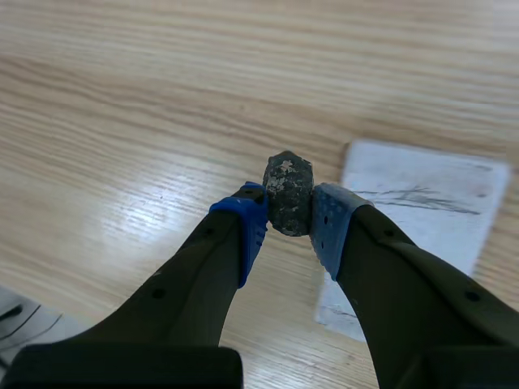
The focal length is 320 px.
**Question:** In the real world, how long is the dark grey speckled mineral?
1. 4cm 2. 2cm
**Answer:** 1

**Question:** how wide would u say the dark grey speckled mineral is
No need to be exact.
**Answer:** 2cm

**Question:** how far is it the dark grey speckled mineral at (289, 191) to the white streak plate at (414, 217)
1. 3cm 2. 5cm 3. 2cm
**Answer:** 2

